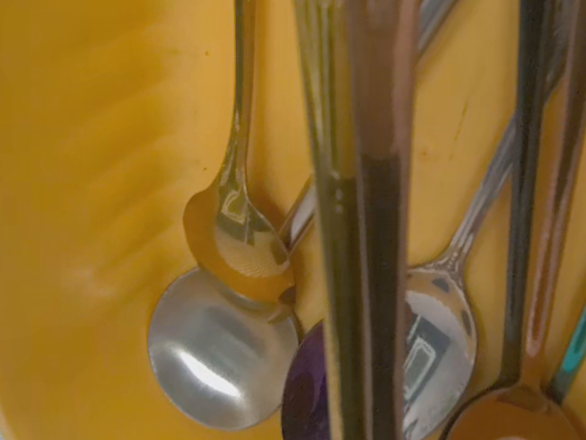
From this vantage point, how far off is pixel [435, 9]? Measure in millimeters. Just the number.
117

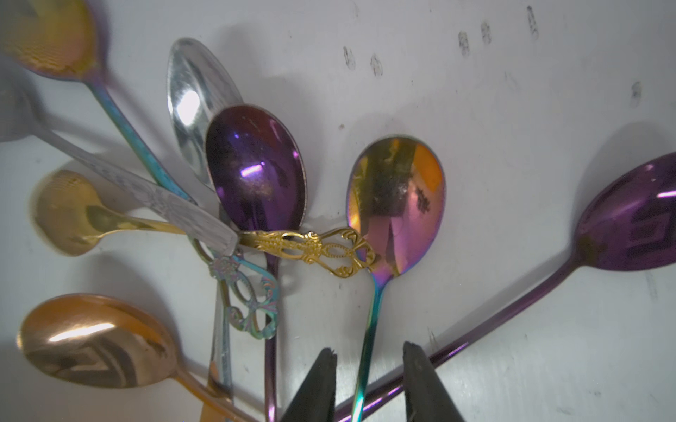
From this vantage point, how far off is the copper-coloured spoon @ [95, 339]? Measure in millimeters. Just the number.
97

